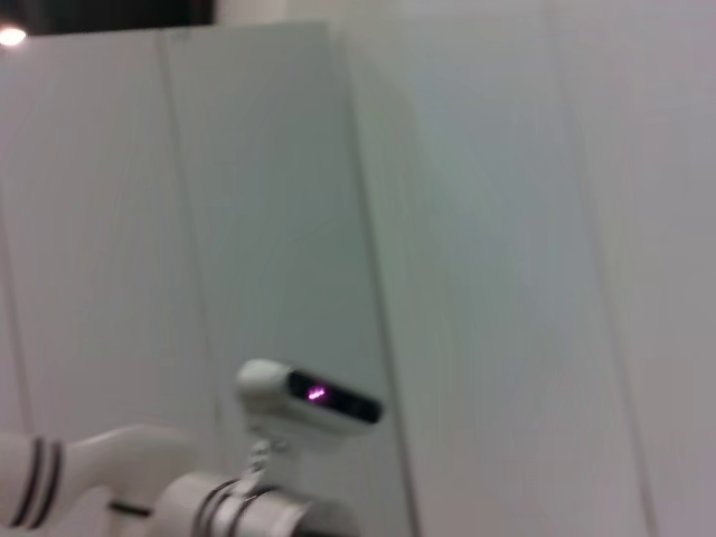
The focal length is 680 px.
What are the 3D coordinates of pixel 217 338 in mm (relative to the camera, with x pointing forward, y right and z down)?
(1385, -302, 137)

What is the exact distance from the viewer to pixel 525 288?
0.772 meters

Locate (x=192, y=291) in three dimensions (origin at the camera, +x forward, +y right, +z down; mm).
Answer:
(1381, -351, 41)

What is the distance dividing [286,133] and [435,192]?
56.3 centimetres

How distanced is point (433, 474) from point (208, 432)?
474 millimetres

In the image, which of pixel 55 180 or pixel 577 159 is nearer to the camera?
pixel 577 159

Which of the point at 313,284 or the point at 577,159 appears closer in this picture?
the point at 577,159

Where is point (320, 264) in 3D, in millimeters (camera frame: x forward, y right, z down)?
(1423, -95, -14)

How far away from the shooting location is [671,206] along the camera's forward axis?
54.5cm

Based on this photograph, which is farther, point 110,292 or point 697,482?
point 110,292

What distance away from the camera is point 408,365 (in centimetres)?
122.8

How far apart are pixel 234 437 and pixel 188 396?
0.125 metres

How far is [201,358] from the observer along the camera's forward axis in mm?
1378

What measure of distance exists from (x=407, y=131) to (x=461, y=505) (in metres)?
0.589

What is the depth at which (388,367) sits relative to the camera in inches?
53.25

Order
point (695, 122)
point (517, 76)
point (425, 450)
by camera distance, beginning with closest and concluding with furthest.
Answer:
1. point (695, 122)
2. point (517, 76)
3. point (425, 450)

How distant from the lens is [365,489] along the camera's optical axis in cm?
142.0

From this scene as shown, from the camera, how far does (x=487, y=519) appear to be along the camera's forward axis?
3.196ft

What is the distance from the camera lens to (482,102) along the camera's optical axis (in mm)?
793

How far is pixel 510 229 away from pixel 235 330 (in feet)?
2.518

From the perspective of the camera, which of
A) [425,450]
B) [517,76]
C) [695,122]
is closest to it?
[695,122]

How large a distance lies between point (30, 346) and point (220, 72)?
66.4 centimetres

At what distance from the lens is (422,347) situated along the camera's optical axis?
3.726 ft
